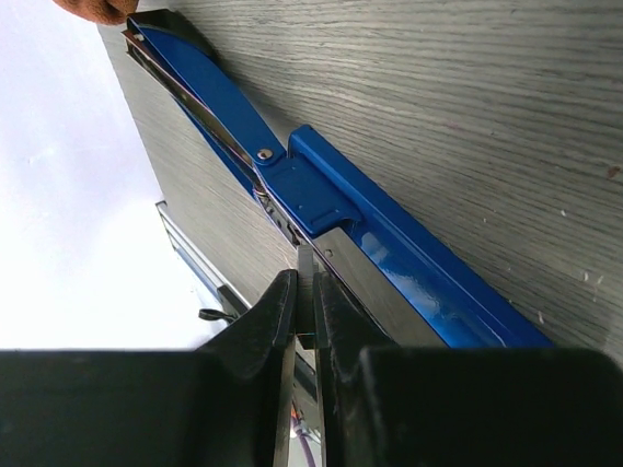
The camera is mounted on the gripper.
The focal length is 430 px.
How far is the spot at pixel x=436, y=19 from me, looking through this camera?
104 millimetres
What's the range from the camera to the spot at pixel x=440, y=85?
112 millimetres
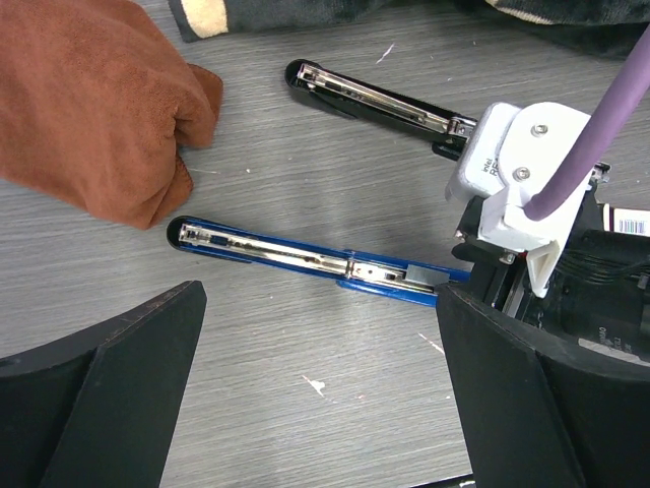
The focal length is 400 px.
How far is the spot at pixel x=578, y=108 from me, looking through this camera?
364 millimetres
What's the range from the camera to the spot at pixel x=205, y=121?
279 millimetres
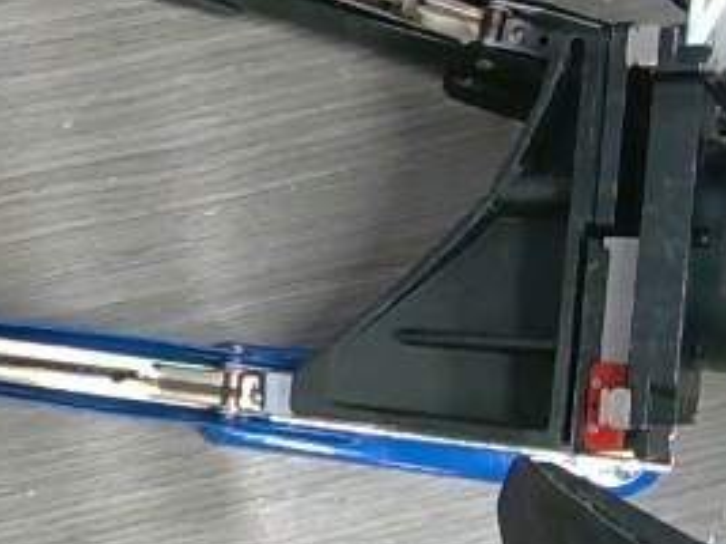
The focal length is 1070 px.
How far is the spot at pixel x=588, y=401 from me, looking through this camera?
252 millimetres
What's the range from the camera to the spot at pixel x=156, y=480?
328 millimetres
